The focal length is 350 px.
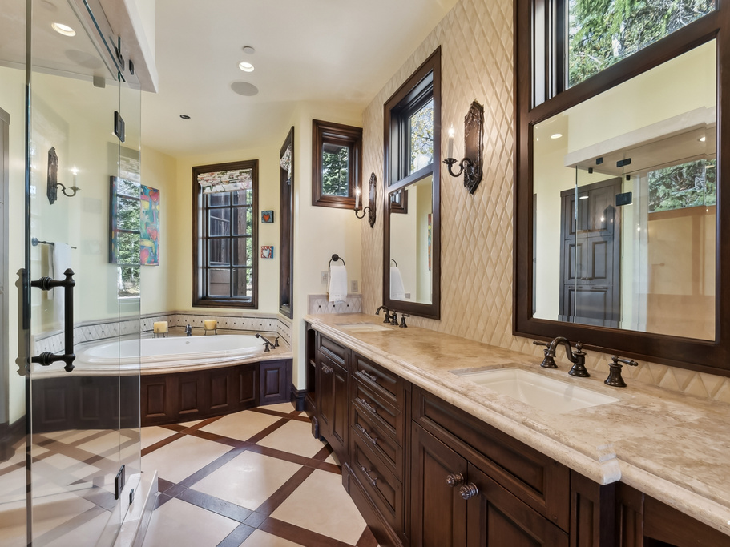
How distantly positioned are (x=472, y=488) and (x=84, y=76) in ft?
6.54

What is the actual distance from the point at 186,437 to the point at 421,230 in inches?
97.2

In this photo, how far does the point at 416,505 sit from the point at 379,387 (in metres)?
0.48

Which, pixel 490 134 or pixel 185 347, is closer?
pixel 490 134

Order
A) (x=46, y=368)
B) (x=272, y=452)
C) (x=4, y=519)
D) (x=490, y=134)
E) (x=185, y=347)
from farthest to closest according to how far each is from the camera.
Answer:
(x=185, y=347)
(x=272, y=452)
(x=490, y=134)
(x=46, y=368)
(x=4, y=519)

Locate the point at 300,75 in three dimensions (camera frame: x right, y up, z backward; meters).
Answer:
(-0.53, 1.62, -2.81)

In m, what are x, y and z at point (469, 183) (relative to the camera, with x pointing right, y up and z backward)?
(0.56, 0.49, -1.91)

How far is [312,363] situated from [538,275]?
216cm

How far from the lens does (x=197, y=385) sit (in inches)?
121

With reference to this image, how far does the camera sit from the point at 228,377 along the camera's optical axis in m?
3.21

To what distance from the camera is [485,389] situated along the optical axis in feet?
3.49

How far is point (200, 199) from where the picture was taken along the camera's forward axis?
461 cm

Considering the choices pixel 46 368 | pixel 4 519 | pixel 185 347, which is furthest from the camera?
pixel 185 347

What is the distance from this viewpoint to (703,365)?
1.00 metres

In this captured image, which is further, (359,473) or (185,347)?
(185,347)

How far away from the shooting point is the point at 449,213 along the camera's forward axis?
214 cm

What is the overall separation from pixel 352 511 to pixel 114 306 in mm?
1642

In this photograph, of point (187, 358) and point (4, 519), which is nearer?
point (4, 519)

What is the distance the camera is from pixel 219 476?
2194mm

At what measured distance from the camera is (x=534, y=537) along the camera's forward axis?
2.70 feet

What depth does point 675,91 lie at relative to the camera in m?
1.11

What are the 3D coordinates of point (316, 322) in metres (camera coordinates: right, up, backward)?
(-0.39, -0.39, -2.72)

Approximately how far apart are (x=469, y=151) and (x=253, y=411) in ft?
9.59
